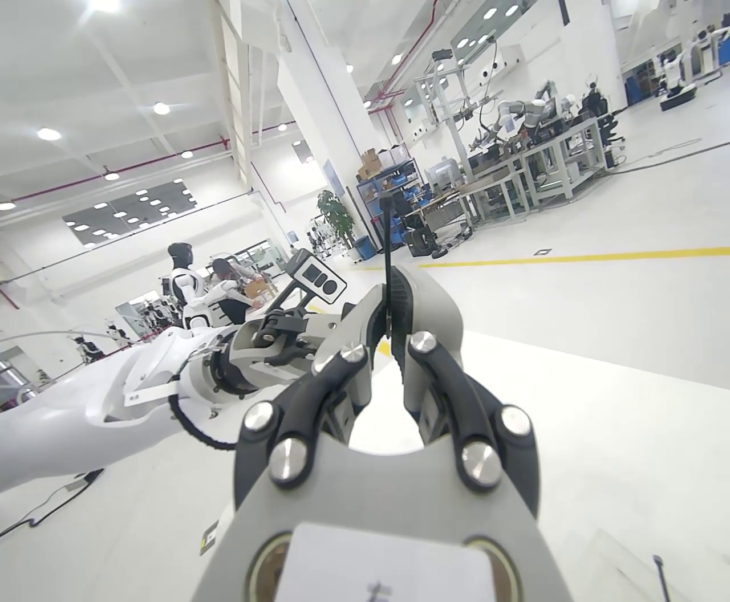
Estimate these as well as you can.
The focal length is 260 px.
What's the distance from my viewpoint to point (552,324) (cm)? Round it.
Approximately 152 centimeters.

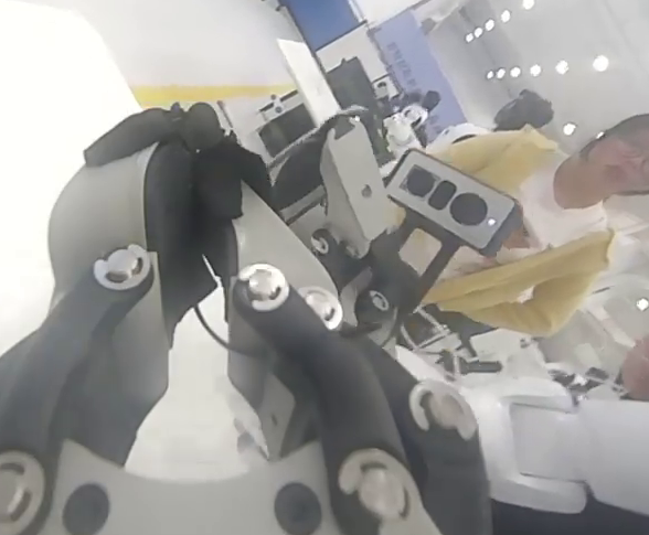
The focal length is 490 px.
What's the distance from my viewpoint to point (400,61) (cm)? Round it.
Approximately 796 centimeters.

